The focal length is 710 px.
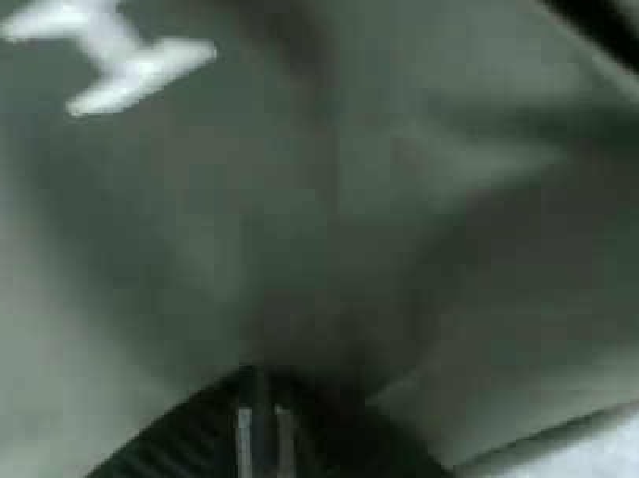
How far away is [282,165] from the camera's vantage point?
0.132 meters

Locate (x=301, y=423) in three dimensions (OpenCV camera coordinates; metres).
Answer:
(-0.003, 0.031, 0.118)

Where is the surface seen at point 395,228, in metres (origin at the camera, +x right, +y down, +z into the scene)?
(0.015, -0.002, 0.140)

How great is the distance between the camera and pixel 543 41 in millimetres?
123

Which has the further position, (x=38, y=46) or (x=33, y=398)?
(x=33, y=398)

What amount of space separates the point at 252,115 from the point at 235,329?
44 millimetres

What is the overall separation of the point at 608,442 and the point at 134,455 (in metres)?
0.126

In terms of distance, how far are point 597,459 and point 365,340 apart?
0.078 m

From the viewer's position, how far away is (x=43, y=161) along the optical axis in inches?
4.97

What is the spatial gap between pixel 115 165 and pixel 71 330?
3.7 cm

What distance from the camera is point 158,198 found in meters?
0.132

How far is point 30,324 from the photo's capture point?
0.463 feet

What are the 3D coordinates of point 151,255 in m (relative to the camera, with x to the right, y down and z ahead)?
(-0.032, 0.003, 0.137)

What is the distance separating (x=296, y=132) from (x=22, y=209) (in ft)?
0.170

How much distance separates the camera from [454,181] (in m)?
0.135

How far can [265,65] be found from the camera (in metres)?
0.123

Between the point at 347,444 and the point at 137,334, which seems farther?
the point at 137,334

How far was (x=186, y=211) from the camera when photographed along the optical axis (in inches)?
5.26

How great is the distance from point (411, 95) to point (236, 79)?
0.031 meters

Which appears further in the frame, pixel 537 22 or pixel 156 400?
pixel 156 400

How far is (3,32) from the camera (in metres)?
0.117
